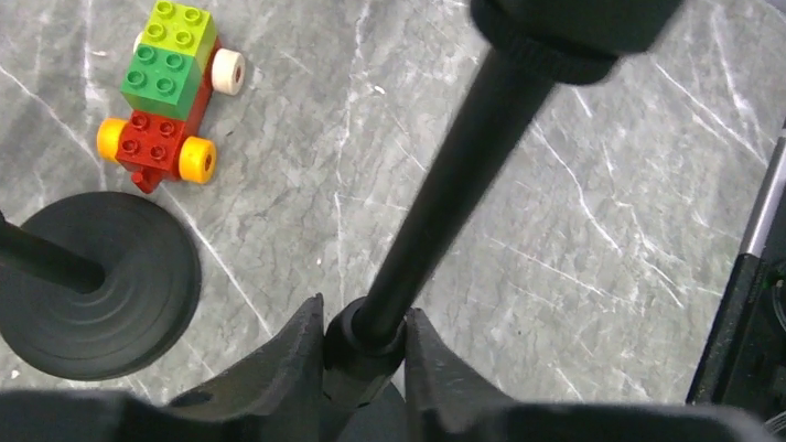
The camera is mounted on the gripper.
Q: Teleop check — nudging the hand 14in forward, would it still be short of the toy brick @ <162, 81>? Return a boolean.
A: False
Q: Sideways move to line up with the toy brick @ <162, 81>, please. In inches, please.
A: Approximately 4.8in left.
